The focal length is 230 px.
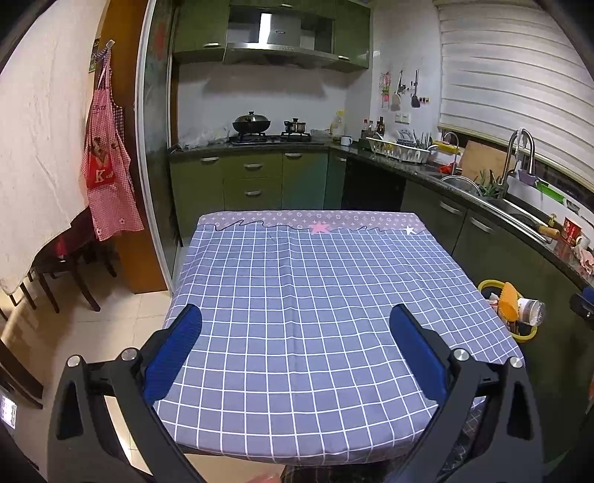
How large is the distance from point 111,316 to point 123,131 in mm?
1106

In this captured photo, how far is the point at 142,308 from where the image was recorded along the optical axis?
1161 mm

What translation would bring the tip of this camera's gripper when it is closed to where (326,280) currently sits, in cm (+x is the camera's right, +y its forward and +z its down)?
(5.7, 27.8, 3.3)

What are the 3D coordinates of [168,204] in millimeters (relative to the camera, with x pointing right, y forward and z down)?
(-912, 1459, -280)

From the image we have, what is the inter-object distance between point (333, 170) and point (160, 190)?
130.8cm

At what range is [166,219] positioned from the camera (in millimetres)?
1369

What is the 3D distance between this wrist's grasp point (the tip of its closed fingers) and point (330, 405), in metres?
0.173

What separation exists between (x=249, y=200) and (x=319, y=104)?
4.214 ft

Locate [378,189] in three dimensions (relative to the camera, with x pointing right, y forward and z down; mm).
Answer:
(516, 1321, -329)

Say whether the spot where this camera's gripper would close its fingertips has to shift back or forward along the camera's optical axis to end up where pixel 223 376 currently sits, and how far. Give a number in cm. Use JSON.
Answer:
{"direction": "forward", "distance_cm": 10.4}

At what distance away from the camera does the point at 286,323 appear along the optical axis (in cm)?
31.7

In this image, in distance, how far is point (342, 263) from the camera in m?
0.455

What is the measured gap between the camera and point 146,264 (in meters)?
1.158

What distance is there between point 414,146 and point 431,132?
248 mm

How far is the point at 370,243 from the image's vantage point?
0.531 m

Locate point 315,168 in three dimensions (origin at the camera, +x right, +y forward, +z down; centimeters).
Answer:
(17.0, 182.4, -61.7)

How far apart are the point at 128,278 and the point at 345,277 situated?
141.5cm

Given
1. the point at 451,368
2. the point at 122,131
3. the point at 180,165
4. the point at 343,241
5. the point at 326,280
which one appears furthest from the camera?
the point at 180,165

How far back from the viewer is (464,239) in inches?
31.16

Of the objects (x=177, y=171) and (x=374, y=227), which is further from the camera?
(x=177, y=171)

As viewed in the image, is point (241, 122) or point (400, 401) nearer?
point (400, 401)

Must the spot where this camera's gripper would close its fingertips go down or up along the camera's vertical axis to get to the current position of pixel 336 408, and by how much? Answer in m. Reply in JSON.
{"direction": "down", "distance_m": 0.151}

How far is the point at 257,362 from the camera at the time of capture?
0.847 feet

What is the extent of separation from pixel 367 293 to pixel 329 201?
1.620 metres

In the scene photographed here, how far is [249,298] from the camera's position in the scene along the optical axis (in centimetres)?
35.7

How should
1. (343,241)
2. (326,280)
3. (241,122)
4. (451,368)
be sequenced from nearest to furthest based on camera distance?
(451,368)
(326,280)
(343,241)
(241,122)

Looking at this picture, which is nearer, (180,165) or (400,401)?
(400,401)
